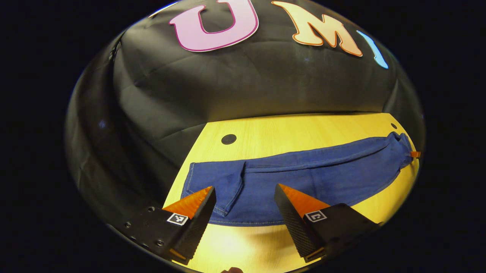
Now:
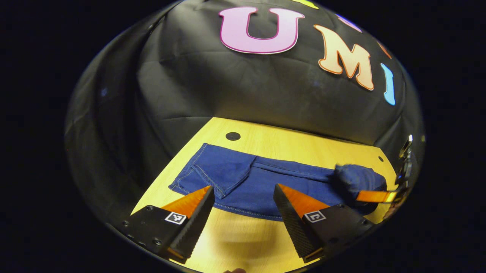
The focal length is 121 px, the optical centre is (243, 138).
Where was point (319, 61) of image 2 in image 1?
[294, 36]
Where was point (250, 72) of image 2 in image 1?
[224, 68]
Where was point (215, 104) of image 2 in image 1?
[204, 110]
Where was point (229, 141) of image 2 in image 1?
[226, 145]
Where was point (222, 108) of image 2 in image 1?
[212, 112]
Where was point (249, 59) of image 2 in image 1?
[217, 55]
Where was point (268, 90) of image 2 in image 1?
[250, 81]
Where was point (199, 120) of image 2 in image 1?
[195, 130]
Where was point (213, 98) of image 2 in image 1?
[199, 104]
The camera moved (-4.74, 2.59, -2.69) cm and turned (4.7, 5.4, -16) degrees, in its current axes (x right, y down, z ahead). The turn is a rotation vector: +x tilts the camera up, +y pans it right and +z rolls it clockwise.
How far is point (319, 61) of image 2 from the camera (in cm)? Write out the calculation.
Same point in image 1: (294, 36)
Lens distortion: too large to triangulate
Estimated depth: about 26.2 cm
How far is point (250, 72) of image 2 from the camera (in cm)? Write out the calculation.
Same point in image 1: (224, 68)
Lens distortion: too large to triangulate
Estimated depth: about 35.9 cm
